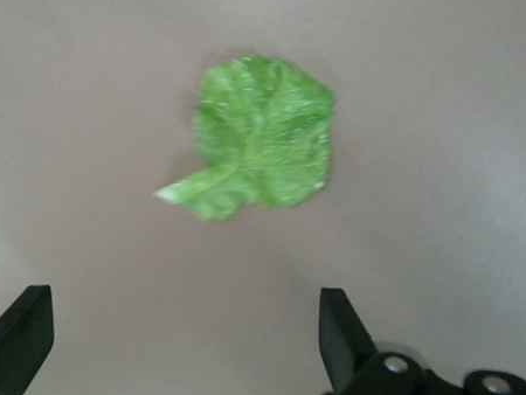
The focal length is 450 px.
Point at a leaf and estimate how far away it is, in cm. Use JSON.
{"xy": [258, 137], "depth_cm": 37.0}
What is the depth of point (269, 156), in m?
0.37
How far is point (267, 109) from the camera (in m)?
0.37
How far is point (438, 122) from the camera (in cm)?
34.8
